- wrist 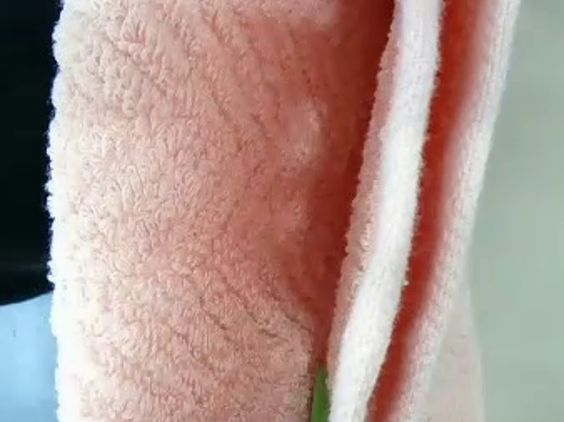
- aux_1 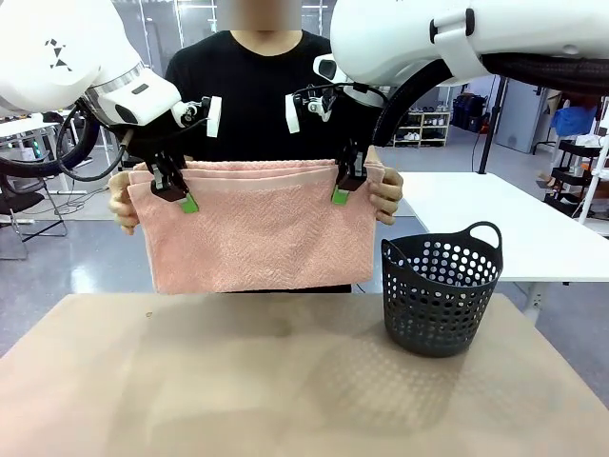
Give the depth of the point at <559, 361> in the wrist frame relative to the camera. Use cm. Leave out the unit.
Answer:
44.6
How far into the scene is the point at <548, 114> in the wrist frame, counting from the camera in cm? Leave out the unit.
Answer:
44.3
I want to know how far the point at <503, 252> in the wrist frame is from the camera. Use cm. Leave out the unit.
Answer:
46.4
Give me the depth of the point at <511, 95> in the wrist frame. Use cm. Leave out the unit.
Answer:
45.5
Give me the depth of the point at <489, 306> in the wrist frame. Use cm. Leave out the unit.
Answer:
47.0
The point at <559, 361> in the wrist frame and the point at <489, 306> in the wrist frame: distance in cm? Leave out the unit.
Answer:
7.5
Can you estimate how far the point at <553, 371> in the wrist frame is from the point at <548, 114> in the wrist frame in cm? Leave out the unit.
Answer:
21.1
